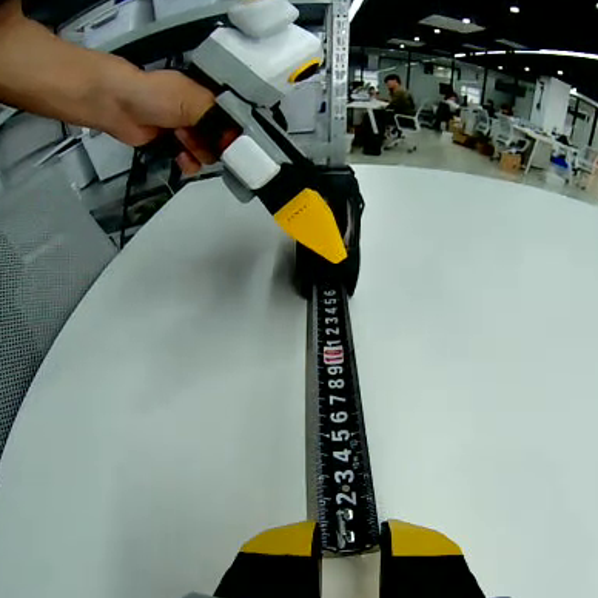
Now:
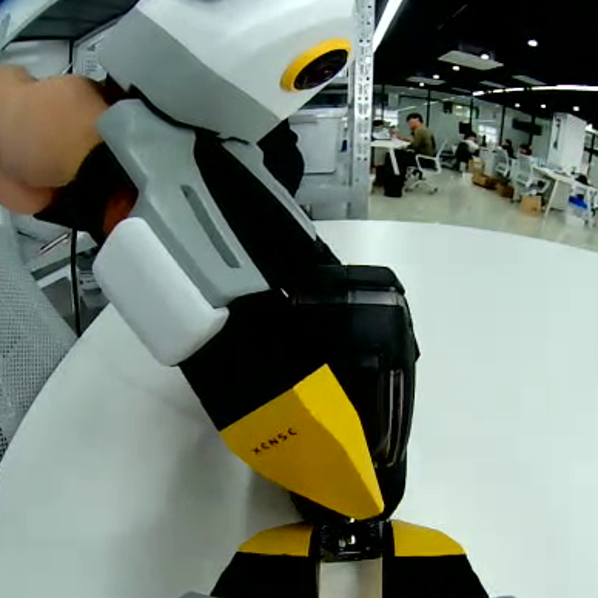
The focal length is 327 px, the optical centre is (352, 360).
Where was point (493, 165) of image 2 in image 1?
[474, 124]
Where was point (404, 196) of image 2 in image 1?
[383, 154]
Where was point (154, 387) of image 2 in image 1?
[195, 259]
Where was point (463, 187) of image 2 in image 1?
[442, 145]
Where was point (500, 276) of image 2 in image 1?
[446, 197]
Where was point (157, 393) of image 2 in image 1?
[198, 261]
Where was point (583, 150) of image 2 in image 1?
[567, 112]
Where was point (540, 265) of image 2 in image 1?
[484, 193]
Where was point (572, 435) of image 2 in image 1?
[484, 274]
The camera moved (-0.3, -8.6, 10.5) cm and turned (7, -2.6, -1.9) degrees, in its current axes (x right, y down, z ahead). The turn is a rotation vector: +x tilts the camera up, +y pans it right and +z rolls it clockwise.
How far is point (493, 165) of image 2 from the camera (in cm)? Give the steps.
Match in image 1: (474, 124)
Lens distortion: too large to triangulate
Depth ≈ 404.7 cm
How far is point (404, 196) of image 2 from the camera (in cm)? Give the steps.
Match in image 1: (383, 154)
Lens distortion: too large to triangulate
Depth ≈ 359.2 cm
